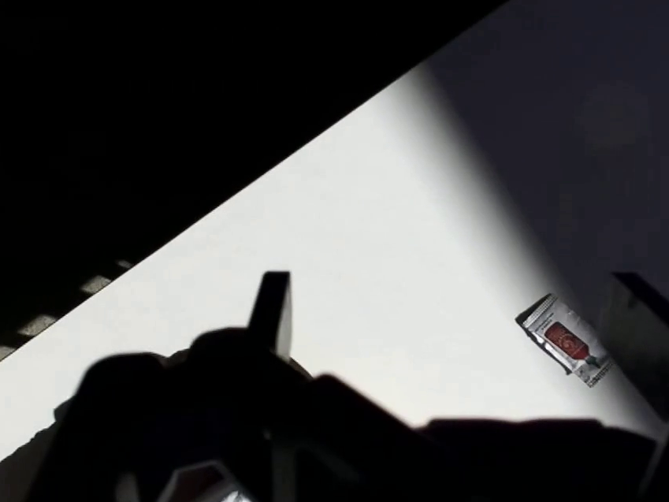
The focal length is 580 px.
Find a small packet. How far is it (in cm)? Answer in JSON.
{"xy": [551, 323], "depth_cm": 45.3}
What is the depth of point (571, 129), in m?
0.412
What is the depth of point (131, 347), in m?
0.541
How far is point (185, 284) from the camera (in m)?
0.512
